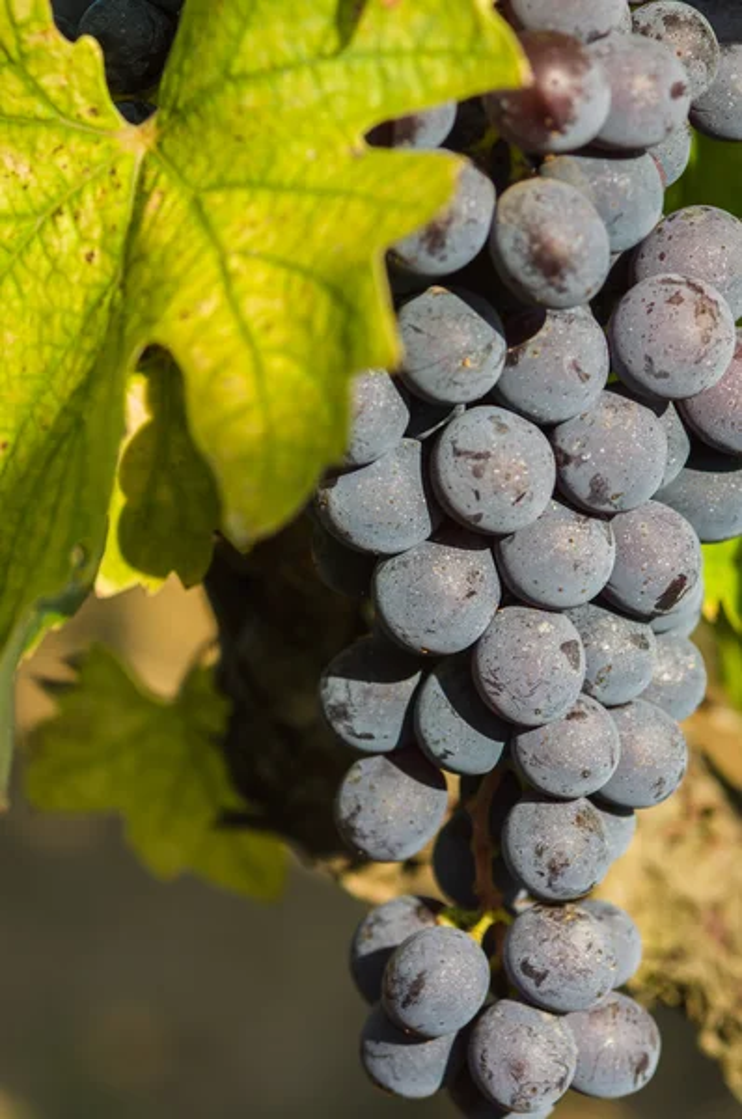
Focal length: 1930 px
Query: I'm trying to figure out if the green grape leaf near (151, 774) or the dark purple grape near (550, 245) is closer to the camera. Which?
Result: dark purple grape
Query: I'm about to grab the dark purple grape near (550, 245). How wide is it? In inches, please.
Result: 0.6
Query: will need to grip the single grape near (493, 470), how wide is it
In inches, please.
Result: 0.5
